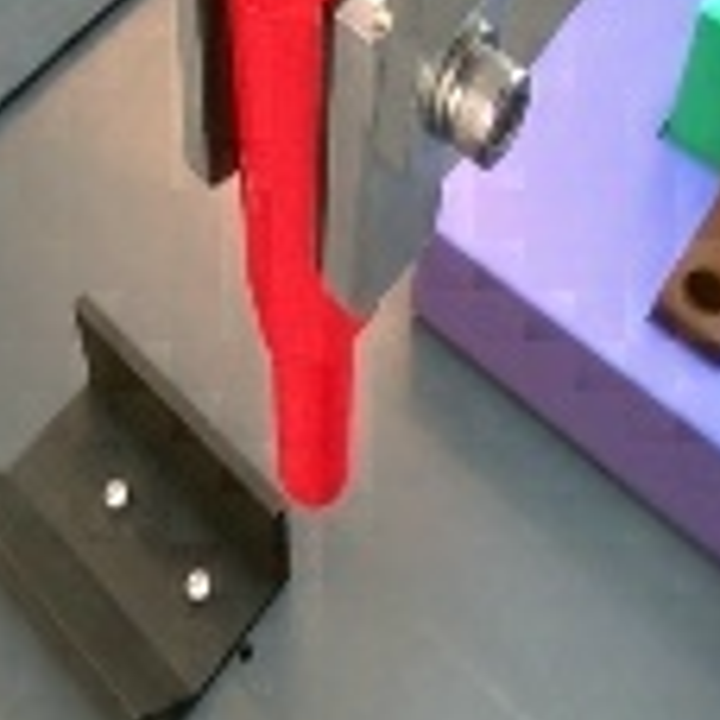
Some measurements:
**Question:** Where along the depth axis is the fixture at (123, 533), counting from the camera (cm)?
**Answer:** about 41.6 centimetres

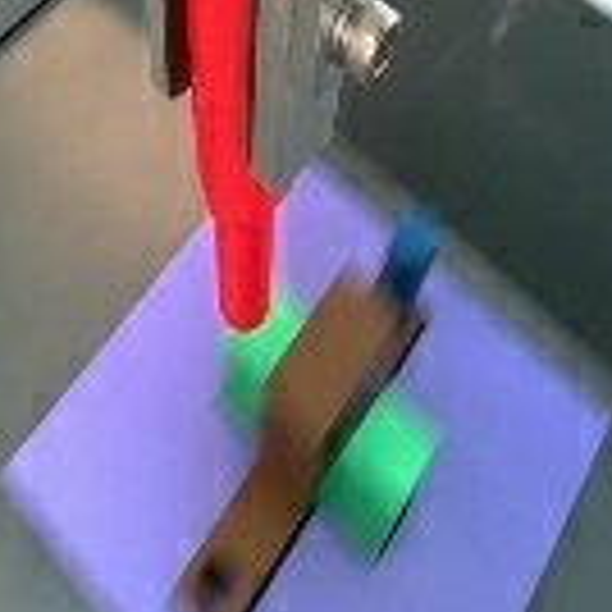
**Question:** Where along the depth axis is the board at (500, 509), counting from the camera (cm)?
**Answer:** about 38.5 centimetres

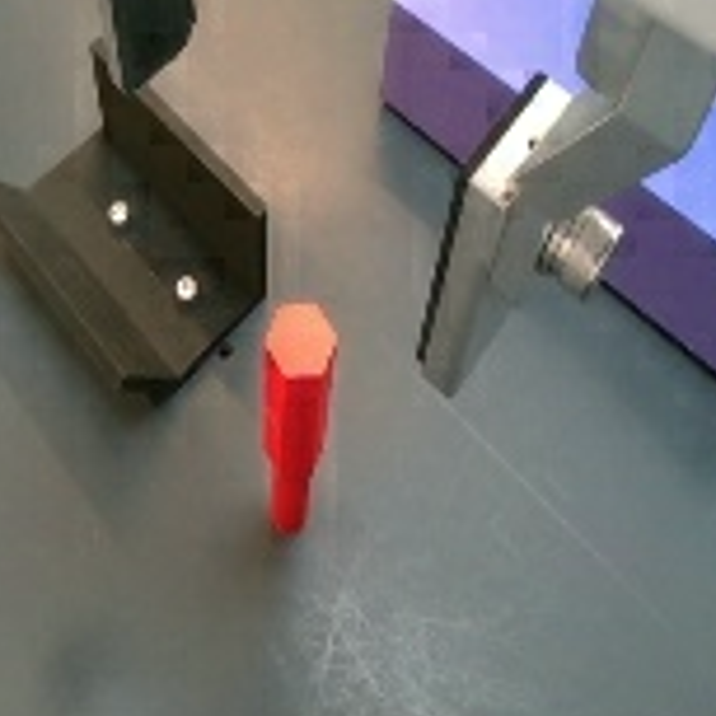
**Question:** Where along the depth axis is the surface at (395, 479), counting from the camera (cm)?
**Answer:** about 32.3 centimetres

